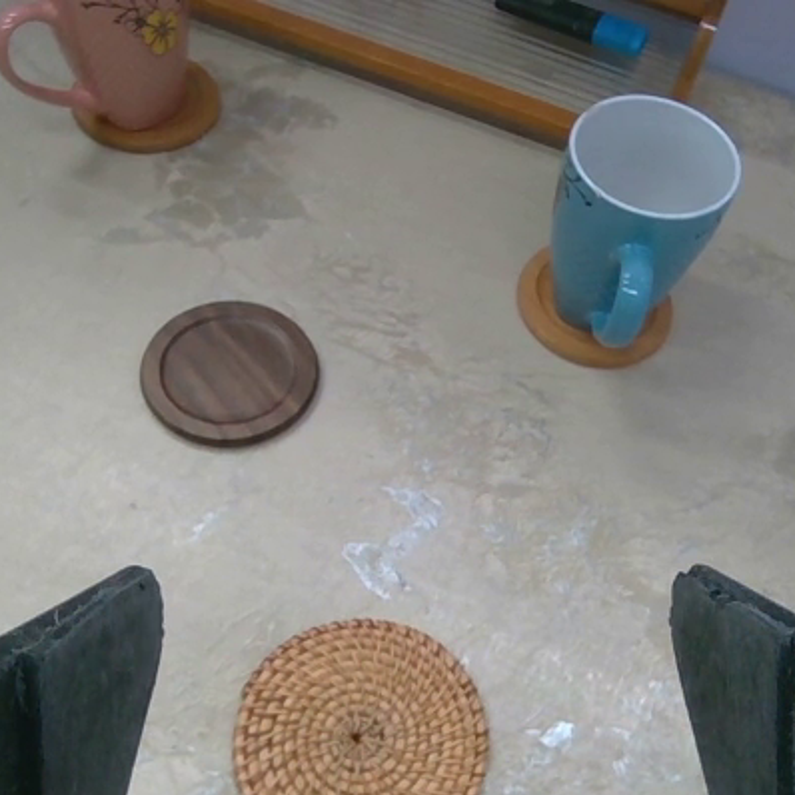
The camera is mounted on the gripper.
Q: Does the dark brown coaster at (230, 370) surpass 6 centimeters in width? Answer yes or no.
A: Yes.
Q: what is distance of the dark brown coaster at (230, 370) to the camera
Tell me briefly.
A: The dark brown coaster at (230, 370) sits about 44.4 centimeters away.
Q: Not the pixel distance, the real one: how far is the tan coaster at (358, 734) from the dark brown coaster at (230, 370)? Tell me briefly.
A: I get 19.6 centimeters.
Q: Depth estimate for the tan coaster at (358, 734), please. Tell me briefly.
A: Roughly 36.5 centimeters.
